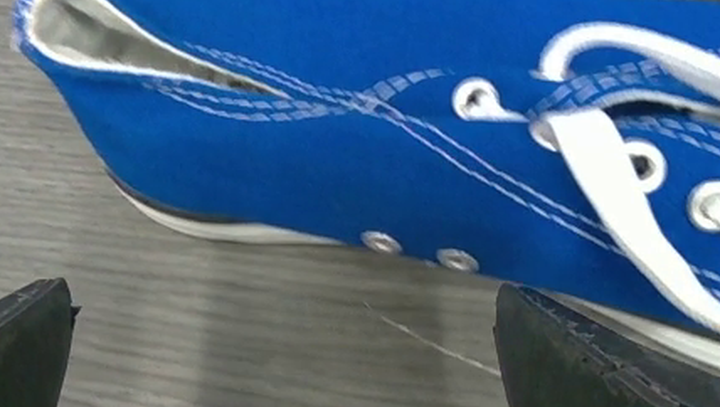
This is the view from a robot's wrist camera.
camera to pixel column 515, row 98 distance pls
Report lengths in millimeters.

about 149 mm

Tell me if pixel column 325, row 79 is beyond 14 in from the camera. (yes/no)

no

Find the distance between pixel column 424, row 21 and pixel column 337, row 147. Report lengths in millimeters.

about 43 mm

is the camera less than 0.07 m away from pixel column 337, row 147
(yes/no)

no

